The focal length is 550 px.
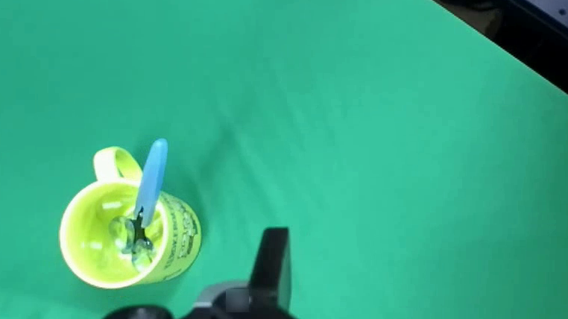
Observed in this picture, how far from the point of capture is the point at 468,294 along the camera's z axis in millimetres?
484

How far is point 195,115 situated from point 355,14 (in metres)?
0.189

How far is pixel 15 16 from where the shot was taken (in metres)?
0.600

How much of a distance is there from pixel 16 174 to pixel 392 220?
1.215 feet

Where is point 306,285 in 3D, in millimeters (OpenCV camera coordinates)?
(21, 117, 505)

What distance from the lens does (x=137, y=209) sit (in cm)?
44.5

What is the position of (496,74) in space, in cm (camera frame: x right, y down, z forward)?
(20.7, -8.3, 52.0)

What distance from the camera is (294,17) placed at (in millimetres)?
559

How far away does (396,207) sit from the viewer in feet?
1.666

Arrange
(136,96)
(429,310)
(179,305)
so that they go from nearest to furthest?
(429,310) < (179,305) < (136,96)

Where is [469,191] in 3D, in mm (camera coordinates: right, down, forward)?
(176, 30, 502)

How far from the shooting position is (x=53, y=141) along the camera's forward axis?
0.568m

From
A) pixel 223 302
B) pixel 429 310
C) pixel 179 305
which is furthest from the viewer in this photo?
pixel 179 305

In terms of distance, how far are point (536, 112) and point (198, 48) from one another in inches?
13.31

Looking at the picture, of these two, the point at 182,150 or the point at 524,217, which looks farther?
the point at 182,150

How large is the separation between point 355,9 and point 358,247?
0.781ft

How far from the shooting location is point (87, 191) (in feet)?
1.482

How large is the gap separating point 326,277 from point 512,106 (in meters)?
0.242

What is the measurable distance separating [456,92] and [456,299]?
7.82 inches

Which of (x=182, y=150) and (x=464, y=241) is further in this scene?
(x=182, y=150)

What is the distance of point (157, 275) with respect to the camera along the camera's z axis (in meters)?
0.451

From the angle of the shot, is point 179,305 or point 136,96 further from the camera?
point 136,96

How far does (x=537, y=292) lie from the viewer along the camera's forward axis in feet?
1.560
